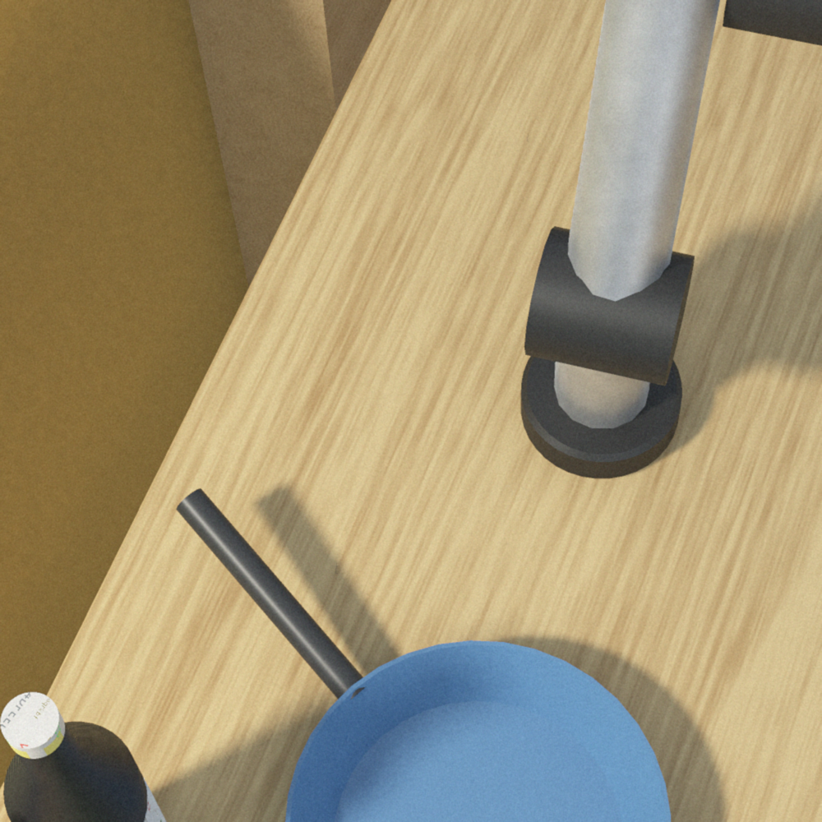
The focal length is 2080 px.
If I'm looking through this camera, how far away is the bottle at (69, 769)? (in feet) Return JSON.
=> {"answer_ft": 3.6}
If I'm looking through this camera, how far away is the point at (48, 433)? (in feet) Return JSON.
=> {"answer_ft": 5.9}
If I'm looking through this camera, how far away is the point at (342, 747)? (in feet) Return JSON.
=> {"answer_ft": 4.4}
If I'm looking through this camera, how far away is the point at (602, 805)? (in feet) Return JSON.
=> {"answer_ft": 4.4}
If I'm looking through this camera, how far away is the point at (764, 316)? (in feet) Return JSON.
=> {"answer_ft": 4.9}
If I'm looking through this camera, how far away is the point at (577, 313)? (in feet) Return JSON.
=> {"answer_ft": 4.3}
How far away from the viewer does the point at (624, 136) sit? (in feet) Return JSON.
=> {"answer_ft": 4.0}
